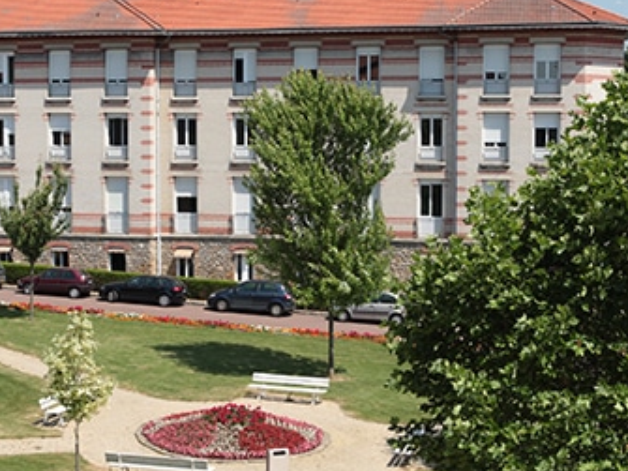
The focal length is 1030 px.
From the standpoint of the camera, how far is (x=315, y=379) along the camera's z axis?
2866 centimetres

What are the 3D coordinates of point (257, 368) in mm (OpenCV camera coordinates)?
(-1742, 4111, 31843)

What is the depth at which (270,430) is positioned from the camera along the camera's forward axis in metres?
24.2

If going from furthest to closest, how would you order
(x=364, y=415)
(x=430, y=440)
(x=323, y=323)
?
1. (x=323, y=323)
2. (x=364, y=415)
3. (x=430, y=440)

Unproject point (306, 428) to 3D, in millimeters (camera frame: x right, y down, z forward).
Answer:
(-187, 4721, 25287)

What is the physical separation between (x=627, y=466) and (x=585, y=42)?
34511 mm

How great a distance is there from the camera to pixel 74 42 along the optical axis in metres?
45.5

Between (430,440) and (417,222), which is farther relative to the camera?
(417,222)

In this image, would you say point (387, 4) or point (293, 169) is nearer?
point (293, 169)

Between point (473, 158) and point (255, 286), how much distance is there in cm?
1106

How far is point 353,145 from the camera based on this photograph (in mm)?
31089

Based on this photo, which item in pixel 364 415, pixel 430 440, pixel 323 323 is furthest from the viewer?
pixel 323 323

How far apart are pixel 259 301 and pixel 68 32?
14.9 metres

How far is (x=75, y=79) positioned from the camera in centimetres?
4585

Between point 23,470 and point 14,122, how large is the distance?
28061mm

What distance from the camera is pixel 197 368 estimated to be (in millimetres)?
31468

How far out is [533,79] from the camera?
43.8 metres

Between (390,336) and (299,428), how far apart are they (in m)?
12.5

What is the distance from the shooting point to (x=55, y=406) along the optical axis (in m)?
25.1

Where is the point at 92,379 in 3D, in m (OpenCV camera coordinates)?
(-3.97, 2.59, 18.41)

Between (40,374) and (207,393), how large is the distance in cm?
514

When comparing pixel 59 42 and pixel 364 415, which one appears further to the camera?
pixel 59 42

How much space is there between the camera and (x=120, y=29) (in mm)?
44740
